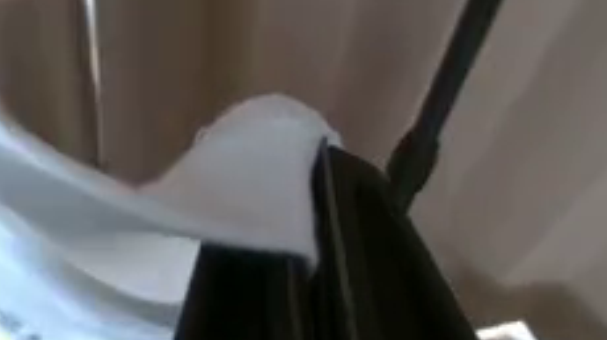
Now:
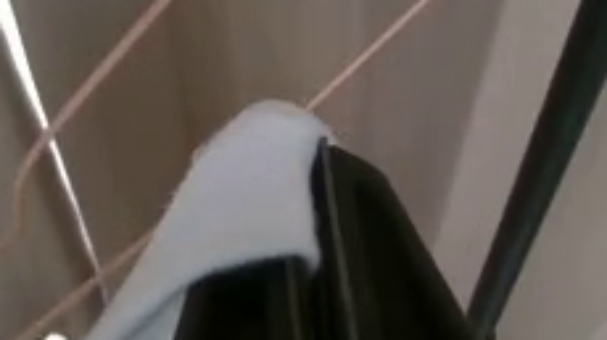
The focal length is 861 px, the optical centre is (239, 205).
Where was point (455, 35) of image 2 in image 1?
out of view
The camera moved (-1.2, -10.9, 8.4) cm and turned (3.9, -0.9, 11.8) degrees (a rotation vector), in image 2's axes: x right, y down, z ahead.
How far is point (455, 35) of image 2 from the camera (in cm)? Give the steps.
Same point in image 1: out of view, so can't triangulate
Depth ≈ 67.3 cm
